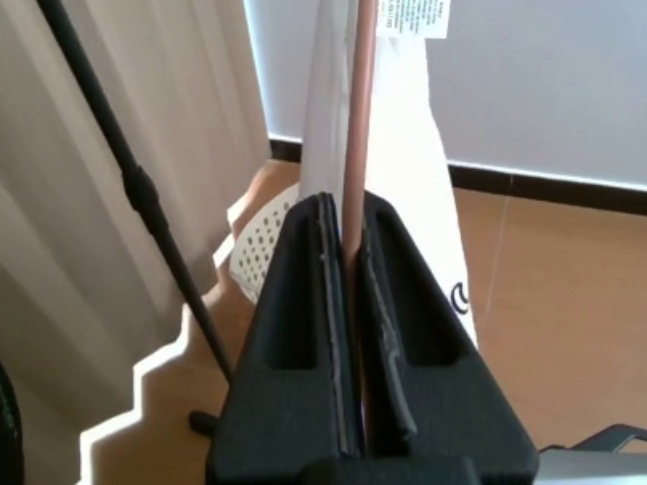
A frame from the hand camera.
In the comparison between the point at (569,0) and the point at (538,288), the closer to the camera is the point at (569,0).
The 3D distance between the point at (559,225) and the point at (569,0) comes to 0.61 meters.
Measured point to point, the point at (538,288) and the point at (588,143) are 0.38 meters apart.
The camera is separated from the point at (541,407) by 1.17 meters.
